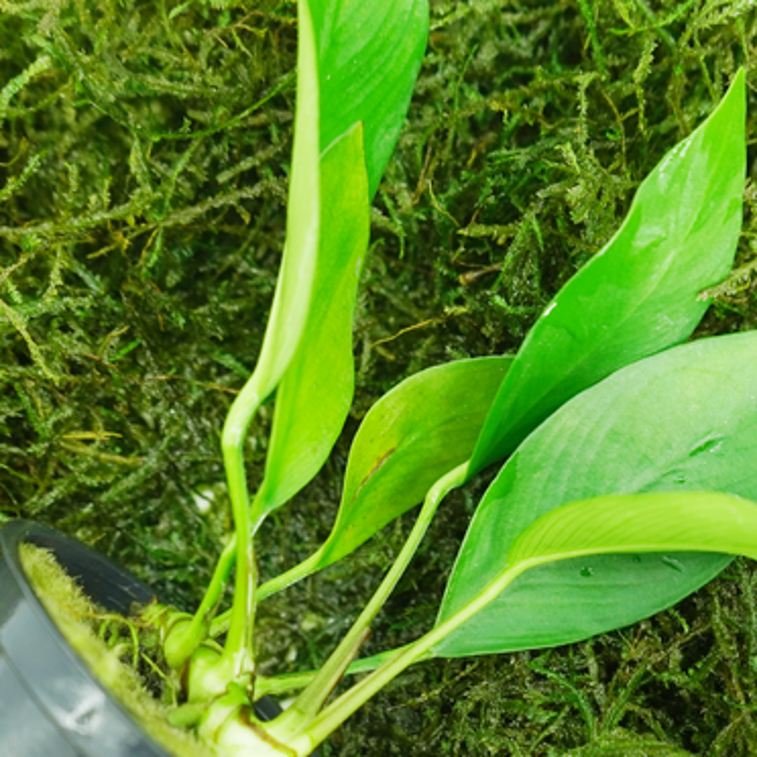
- Could you check if the light green petiole near [359, 625] is closer to the camera than 10 cm?
A. Yes
B. No
- B. No
- how about the anubias plant near [528, 560], is it farther than 6.8 cm from the camera
A. Yes
B. No
- A. Yes
- What's the camera depth reading for the dark green leaf near [646, 450]?
A. 10.4 cm
B. 16.5 cm
- B. 16.5 cm
- how far the light green petiole near [359, 625] from the anubias plant near [528, 560]
A. 1.2 cm
B. 2.3 cm
- B. 2.3 cm
- Give me the depth of the spot at [200, 206].
A. 35.7 cm
B. 18.9 cm
C. 67.4 cm
D. 127.2 cm
- B. 18.9 cm
- Is the spot at [591, 467] further back in the scene than the spot at [644, 127]?
A. Yes
B. No
- B. No
